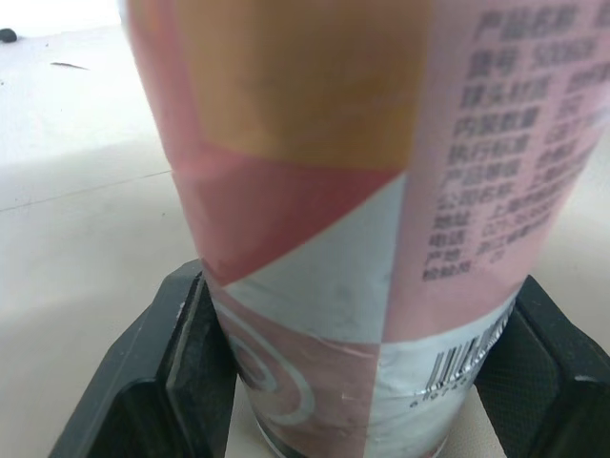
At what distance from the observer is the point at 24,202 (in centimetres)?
16.0

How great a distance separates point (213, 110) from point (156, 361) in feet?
0.124

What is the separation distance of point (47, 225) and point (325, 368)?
14.1 centimetres

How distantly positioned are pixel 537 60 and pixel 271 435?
0.253 feet

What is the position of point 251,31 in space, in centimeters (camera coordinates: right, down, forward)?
(-0.6, -2.1, 4.0)

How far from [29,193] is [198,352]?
0.155 m

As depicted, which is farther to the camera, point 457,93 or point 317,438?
point 317,438

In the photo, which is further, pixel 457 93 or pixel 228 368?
pixel 228 368

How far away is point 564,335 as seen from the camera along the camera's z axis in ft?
0.197

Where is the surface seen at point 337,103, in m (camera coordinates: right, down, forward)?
(0.004, -0.014, 0.042)

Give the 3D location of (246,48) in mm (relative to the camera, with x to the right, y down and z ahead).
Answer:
(-6, -20, 41)

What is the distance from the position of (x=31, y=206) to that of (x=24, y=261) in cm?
3.8

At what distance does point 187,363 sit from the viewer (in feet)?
0.191

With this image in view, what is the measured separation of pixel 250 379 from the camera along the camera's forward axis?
68 mm

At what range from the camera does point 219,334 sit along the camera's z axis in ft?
0.224

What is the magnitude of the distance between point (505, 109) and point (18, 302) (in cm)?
13.9

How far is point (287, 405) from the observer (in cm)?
6.5

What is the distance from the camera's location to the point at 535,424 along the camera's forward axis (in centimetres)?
6.1

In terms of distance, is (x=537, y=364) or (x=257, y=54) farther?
(x=537, y=364)

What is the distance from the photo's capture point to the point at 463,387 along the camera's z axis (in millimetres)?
66

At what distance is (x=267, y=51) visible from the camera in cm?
4.0
